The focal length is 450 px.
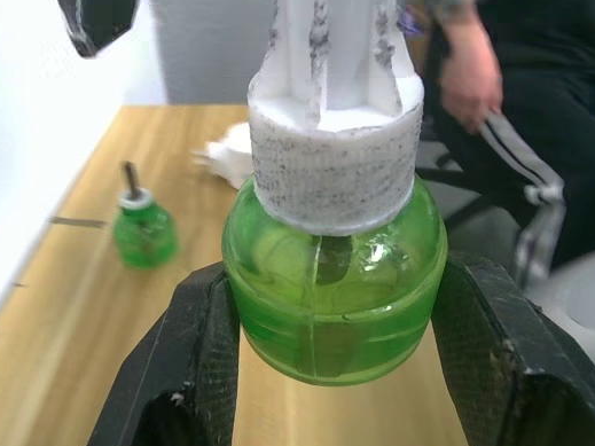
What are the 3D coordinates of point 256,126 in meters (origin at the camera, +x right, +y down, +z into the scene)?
(-0.006, -0.013, 0.063)

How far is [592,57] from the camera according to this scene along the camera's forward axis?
87.0 centimetres

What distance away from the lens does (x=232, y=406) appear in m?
0.075

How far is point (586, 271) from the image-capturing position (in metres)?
0.317

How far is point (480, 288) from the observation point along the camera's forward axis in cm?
7.2

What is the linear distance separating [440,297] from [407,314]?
0.49 inches

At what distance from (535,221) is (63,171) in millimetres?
781

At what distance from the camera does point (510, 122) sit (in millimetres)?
851

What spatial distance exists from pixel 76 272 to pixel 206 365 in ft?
1.009

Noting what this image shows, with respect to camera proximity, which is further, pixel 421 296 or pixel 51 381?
pixel 51 381

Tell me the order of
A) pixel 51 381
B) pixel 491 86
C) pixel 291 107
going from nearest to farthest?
pixel 291 107
pixel 51 381
pixel 491 86

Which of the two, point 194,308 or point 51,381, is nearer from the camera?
point 194,308

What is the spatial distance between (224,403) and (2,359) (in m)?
0.271

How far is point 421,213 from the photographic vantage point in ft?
0.245

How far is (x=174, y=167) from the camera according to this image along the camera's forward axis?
440mm

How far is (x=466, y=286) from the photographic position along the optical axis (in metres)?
0.074

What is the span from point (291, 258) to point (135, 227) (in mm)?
271

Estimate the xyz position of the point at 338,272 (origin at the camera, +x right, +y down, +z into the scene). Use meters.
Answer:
(0.006, 0.008, 0.070)

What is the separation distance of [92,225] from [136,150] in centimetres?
12.0

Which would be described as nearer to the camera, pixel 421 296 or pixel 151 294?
pixel 421 296

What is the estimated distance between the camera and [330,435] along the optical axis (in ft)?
0.808

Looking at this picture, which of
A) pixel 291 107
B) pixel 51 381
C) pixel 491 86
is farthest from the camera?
pixel 491 86

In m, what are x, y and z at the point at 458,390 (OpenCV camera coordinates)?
(0.028, 0.029, 0.076)
